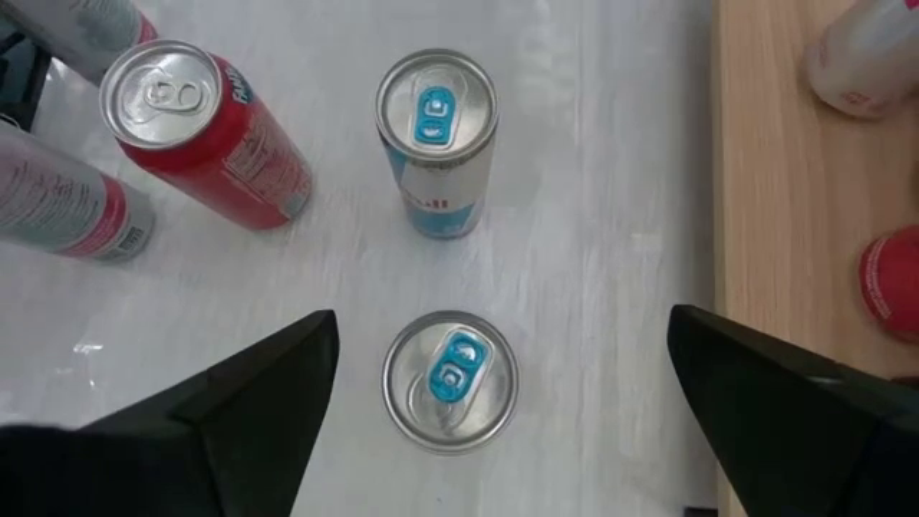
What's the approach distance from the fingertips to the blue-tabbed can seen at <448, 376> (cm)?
The approach-axis offset between the TCP and the blue-tabbed can seen at <448, 376> is 5.0cm.
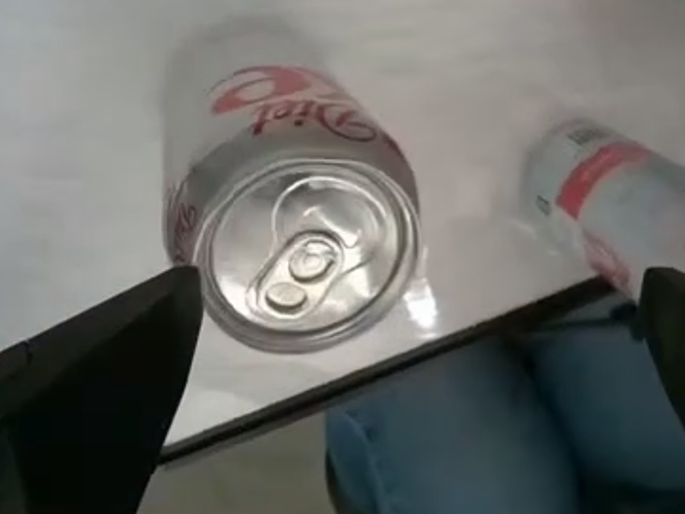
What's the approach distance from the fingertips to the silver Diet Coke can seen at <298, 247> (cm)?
The approach-axis offset between the TCP and the silver Diet Coke can seen at <298, 247> is 2.4cm.
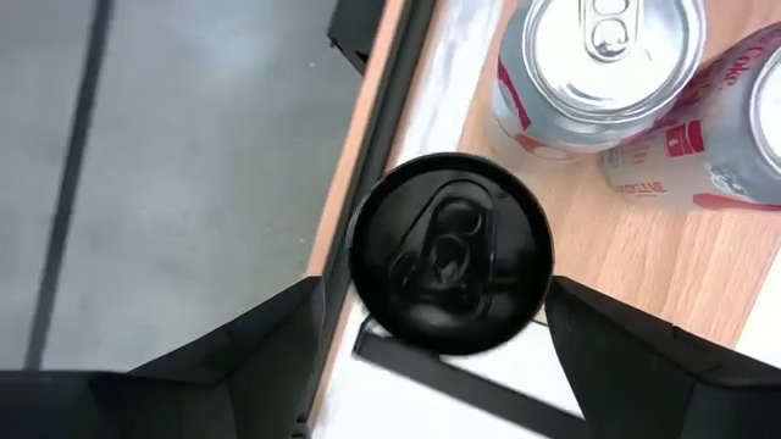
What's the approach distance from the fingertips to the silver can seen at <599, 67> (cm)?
The approach-axis offset between the TCP and the silver can seen at <599, 67> is 3.6cm.
